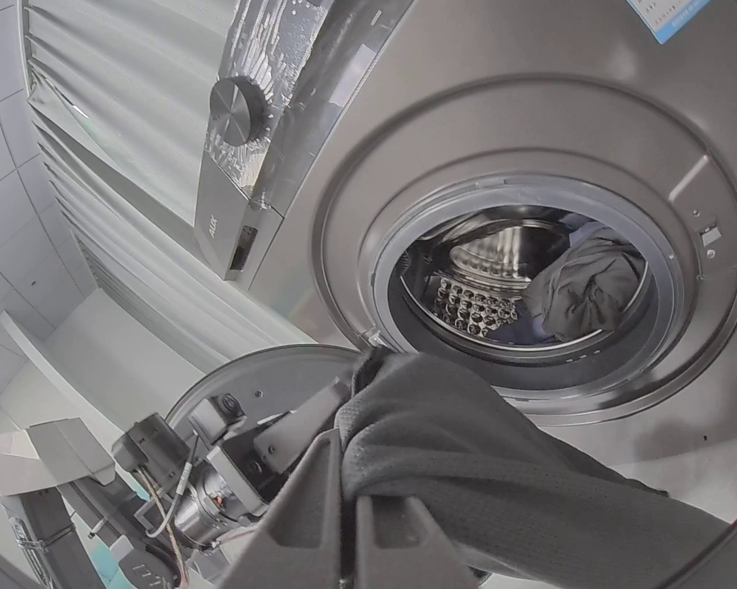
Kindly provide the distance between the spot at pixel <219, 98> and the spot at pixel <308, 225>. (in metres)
approx. 0.148 metres
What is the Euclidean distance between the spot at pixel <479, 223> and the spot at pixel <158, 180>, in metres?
approx. 1.399 metres
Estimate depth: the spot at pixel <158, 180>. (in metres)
approx. 1.135 metres
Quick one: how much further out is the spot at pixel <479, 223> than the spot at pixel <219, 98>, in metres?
approx. 0.339 metres
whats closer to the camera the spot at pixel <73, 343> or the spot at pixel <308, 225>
the spot at pixel <308, 225>
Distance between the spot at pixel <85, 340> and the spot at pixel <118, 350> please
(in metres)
approx. 0.508 metres
